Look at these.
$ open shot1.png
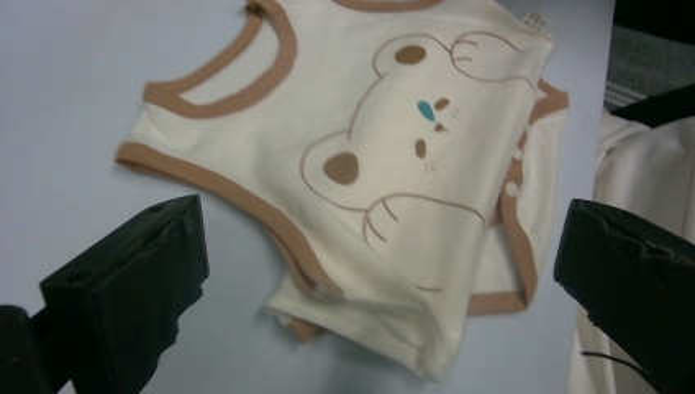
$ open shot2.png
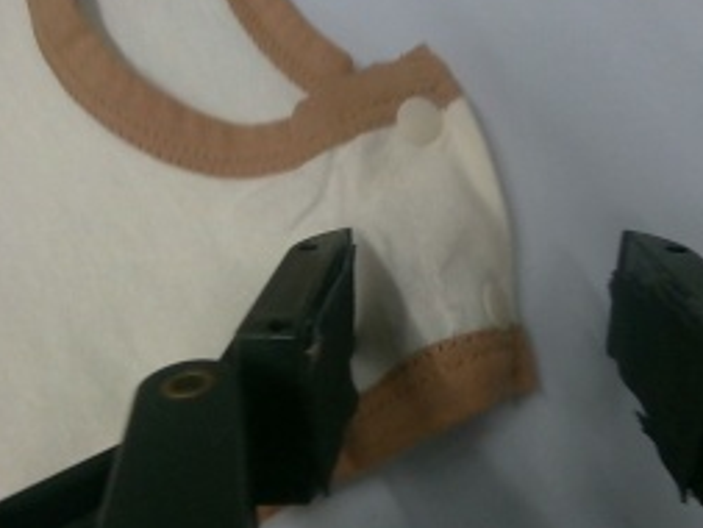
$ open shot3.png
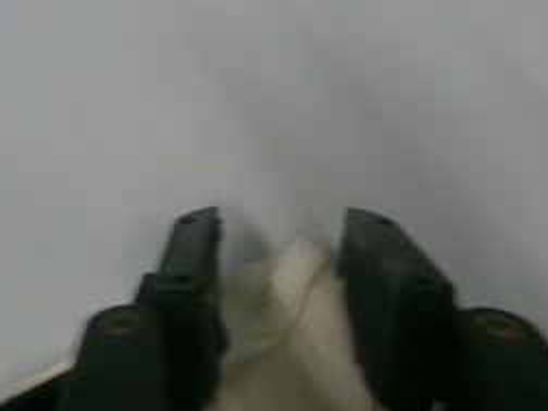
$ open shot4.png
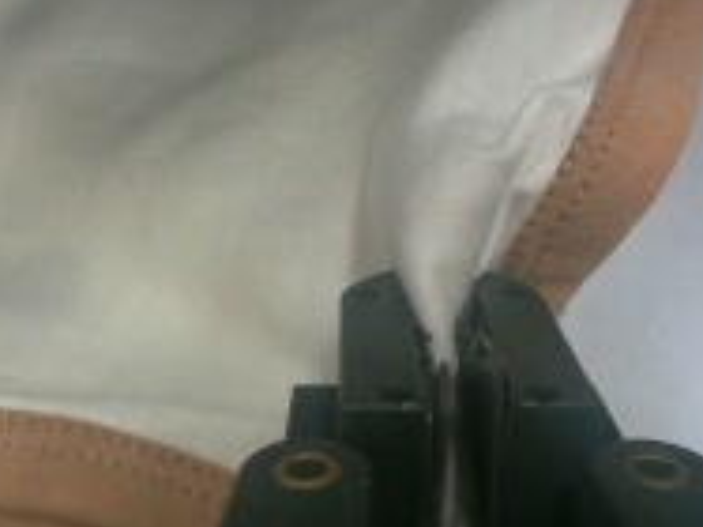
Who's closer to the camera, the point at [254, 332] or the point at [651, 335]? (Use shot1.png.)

Of the point at [254, 332] and the point at [651, 335], the camera is closer to the point at [651, 335].

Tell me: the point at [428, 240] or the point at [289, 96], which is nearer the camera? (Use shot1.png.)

Of the point at [428, 240] and the point at [289, 96], nearest the camera position is the point at [428, 240].

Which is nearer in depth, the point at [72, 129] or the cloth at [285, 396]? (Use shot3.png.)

In the comparison between the point at [72, 129] and the cloth at [285, 396], the closer to the camera is the cloth at [285, 396].

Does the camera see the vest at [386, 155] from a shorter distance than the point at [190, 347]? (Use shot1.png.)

No

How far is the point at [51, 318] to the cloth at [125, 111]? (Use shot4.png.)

Going straight from the point at [51, 318] to the cloth at [125, 111] covers 4.7 centimetres.

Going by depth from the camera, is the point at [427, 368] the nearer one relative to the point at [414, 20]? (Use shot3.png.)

Yes

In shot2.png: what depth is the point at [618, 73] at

The camera's distance to the point at [618, 73] comes out to 11.7 centimetres.

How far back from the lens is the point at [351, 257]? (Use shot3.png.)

Looking through the camera, the point at [351, 257] is about 8.7 centimetres away.

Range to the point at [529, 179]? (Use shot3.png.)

The camera is separated from the point at [529, 179] by 12.0 centimetres.

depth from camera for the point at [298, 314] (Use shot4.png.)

The estimated depth of the point at [298, 314] from the camera is 13.4 centimetres.

